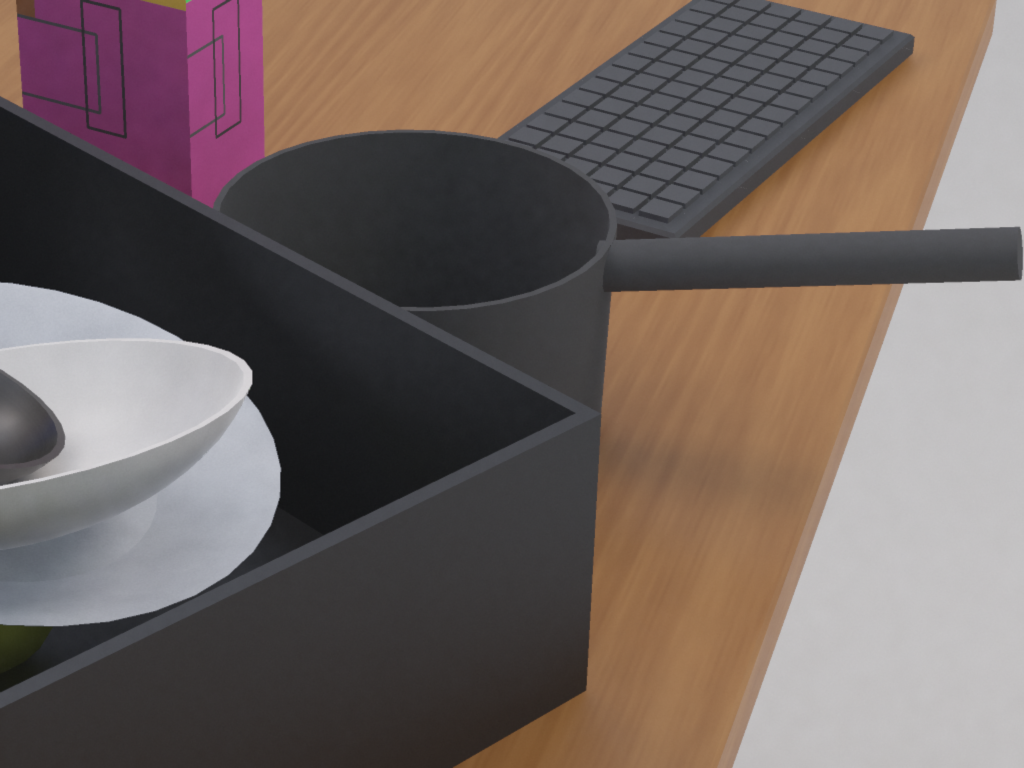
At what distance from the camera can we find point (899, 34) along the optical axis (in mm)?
1541

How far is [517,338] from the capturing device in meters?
1.091

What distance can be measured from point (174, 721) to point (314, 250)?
15.95 inches

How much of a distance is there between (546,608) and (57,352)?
0.211m

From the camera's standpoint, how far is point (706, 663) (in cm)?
103.4

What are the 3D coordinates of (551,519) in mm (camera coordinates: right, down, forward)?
(14, 48, 960)

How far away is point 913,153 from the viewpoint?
1.436m

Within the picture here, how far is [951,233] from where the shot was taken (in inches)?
42.76

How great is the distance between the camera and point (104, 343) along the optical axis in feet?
3.354

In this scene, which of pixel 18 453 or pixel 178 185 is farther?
pixel 178 185

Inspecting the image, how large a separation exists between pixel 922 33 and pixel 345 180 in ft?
1.609

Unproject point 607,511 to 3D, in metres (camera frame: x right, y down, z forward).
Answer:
(0.039, 0.053, 1.125)

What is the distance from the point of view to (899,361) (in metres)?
3.023

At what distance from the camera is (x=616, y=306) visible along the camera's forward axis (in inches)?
50.36

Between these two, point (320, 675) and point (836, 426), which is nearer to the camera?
point (320, 675)

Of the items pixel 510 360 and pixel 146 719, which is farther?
pixel 510 360

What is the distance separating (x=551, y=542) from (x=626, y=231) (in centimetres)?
38.7

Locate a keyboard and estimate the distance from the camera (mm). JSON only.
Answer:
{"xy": [709, 108], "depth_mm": 1437}
